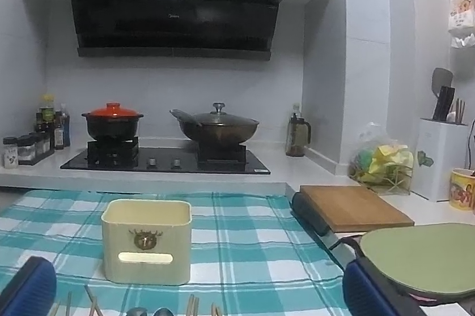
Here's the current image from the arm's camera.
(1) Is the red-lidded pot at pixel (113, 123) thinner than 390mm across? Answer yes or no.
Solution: yes
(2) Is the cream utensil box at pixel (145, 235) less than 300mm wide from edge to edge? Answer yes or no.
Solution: yes
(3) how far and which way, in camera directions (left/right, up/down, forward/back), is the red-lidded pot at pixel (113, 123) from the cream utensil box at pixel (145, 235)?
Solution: 229mm to the left, 259mm up, 712mm forward
